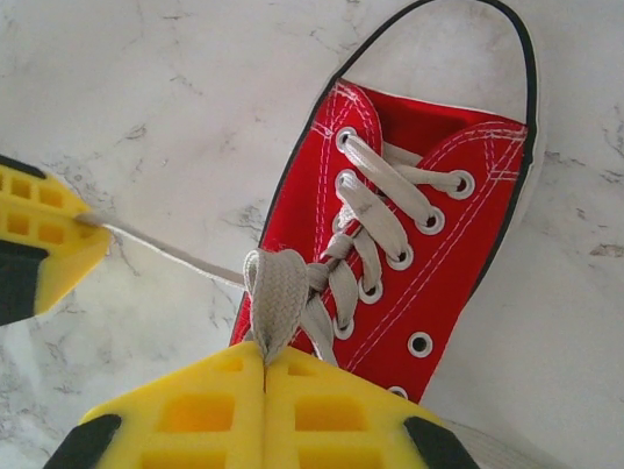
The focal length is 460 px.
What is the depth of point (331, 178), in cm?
17.5
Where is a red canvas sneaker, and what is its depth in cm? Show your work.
Position in the image: (410, 172)
Edges: (299, 139), (504, 239)
Apparent size = √((504 - 299)² + (239 - 139)²) = 228 px
True size ≈ 8.3 cm
Distance = focal length × true size / apparent size = 460 × 8.3 / 228 = 16.7 cm
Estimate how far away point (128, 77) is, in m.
0.27
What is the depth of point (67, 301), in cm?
24.7
